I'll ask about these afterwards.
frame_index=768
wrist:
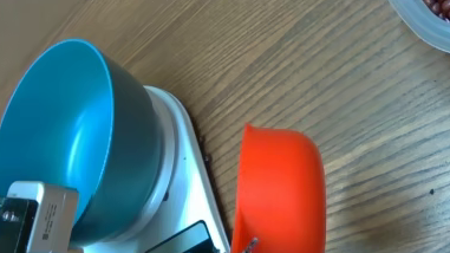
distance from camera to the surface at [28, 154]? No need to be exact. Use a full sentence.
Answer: Looking through the camera, the surface at [28, 154] is about 36 cm away.
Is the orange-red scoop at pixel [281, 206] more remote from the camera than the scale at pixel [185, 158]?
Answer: nope
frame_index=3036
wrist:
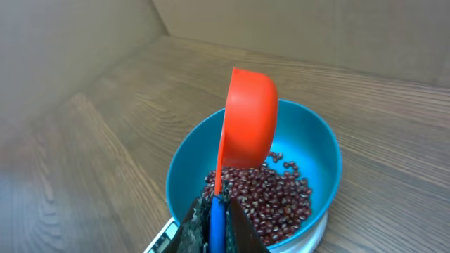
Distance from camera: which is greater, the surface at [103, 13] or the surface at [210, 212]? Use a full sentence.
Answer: Between the surface at [103, 13] and the surface at [210, 212], the one lying at greater depth is the surface at [103, 13].
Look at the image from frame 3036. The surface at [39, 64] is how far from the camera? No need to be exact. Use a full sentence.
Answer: From where the picture was taken, the surface at [39, 64] is about 73 cm away.
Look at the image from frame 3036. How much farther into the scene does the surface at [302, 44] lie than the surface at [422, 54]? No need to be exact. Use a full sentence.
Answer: With the surface at [422, 54] set to zero depth, the surface at [302, 44] sits at 14 cm.
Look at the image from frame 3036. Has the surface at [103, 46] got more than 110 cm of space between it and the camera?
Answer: nope
